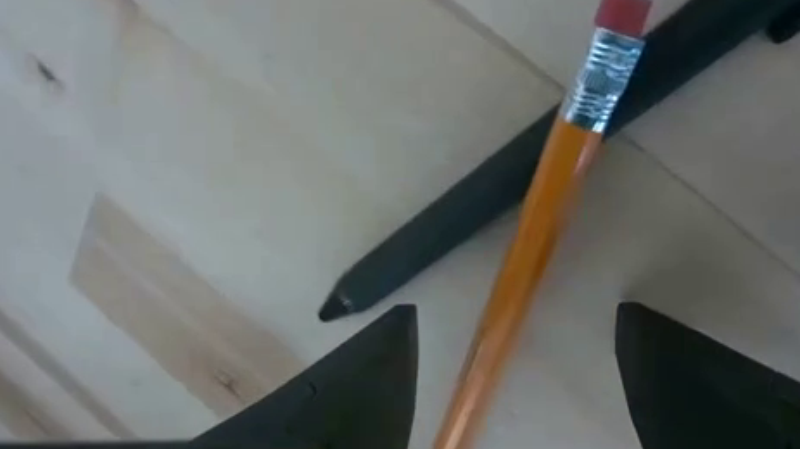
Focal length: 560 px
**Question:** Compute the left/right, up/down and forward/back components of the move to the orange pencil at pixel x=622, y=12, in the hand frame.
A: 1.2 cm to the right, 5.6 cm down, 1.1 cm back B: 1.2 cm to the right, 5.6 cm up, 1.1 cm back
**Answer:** B: 1.2 cm to the right, 5.6 cm up, 1.1 cm back

